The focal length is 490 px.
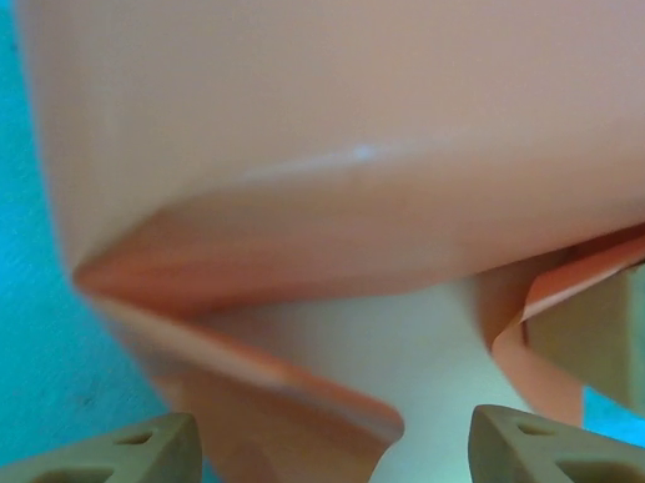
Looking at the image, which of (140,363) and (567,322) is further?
(567,322)

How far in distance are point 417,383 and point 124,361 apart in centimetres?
7.3

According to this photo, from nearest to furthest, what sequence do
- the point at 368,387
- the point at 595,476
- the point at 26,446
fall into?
the point at 595,476 → the point at 26,446 → the point at 368,387

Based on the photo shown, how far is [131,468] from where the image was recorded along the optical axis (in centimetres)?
7.0

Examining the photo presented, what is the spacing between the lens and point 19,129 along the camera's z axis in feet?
0.360

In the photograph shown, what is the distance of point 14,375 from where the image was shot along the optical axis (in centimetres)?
9.8

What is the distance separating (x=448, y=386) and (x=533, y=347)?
0.095 ft

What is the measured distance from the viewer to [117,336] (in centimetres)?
10.3

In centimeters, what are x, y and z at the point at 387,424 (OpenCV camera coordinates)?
(1.6, 4.5, 11.7)

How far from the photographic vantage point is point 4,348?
0.323 ft

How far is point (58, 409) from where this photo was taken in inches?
3.90

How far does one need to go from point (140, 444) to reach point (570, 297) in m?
0.108

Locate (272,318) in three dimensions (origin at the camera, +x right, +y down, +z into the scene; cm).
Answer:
(-1.2, 1.9, 11.9)

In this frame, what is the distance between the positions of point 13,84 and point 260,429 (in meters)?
0.096

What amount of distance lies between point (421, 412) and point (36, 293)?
96 mm

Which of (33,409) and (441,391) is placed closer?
(33,409)

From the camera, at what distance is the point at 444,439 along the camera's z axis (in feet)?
0.415

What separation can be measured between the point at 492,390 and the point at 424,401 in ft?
0.072

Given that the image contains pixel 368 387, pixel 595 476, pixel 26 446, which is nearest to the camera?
pixel 595 476

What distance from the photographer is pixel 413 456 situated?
122 millimetres

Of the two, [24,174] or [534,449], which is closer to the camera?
[534,449]

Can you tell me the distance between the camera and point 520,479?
6.9cm

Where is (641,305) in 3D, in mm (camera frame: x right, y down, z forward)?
(72, 14, 108)
